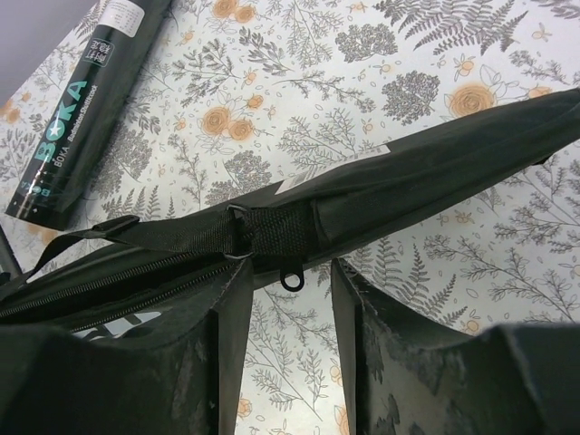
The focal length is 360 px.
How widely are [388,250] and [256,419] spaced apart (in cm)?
20.1

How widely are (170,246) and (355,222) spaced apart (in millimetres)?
84

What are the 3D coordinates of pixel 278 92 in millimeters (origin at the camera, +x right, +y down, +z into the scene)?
(-18, -153, 422)

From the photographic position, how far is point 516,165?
0.517ft

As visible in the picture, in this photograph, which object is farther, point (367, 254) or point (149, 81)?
point (149, 81)

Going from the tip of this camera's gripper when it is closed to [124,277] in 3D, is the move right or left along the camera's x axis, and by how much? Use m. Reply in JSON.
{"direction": "left", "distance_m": 0.080}

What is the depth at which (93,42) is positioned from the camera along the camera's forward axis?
0.459 m

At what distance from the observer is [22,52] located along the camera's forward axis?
24.15 inches

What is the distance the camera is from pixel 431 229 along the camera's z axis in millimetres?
325

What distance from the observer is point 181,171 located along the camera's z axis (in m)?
0.438

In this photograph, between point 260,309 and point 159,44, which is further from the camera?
point 159,44

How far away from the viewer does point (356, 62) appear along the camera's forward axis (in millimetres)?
398

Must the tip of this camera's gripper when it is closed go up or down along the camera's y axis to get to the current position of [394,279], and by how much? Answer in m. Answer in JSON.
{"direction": "down", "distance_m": 0.034}

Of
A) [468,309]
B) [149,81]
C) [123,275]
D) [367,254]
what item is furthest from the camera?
[149,81]

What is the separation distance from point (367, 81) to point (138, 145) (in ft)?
1.007

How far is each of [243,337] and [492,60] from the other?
370 mm

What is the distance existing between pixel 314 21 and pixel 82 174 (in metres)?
0.356

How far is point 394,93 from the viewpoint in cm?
37.3

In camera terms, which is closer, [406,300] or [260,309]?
[406,300]

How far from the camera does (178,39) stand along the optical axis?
504mm

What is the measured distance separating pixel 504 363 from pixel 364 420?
5.9 centimetres

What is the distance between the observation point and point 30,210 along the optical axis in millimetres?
423

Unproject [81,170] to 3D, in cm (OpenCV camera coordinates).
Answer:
(-27.6, -6.6, 45.8)

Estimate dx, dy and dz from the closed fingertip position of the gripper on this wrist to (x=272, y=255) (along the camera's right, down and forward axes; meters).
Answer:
(-0.007, -0.005, 0.005)

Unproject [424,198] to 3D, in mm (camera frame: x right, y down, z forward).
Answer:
(56, -10, 151)

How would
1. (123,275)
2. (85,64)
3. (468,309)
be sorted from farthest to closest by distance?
(85,64), (468,309), (123,275)

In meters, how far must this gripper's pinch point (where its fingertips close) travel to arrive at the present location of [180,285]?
0.058
